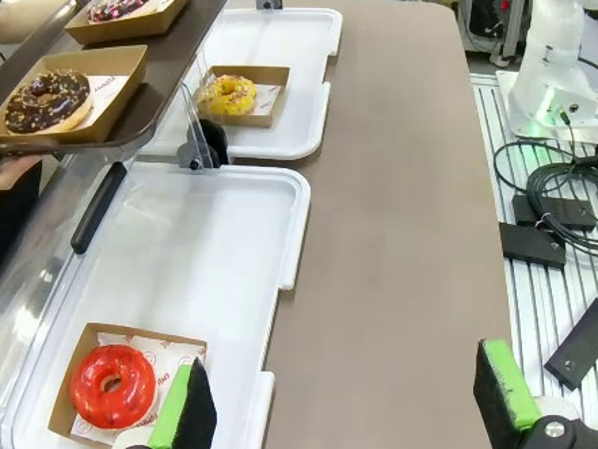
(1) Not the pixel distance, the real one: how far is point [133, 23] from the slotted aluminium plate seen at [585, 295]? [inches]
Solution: 29 in.
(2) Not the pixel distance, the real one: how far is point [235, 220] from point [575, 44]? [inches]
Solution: 28 in.
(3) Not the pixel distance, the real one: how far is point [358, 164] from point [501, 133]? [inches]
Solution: 17 in.
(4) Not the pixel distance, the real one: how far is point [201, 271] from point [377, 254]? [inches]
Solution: 8 in.
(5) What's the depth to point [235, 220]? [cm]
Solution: 61 cm.
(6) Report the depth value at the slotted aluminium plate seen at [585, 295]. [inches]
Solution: 27 in.
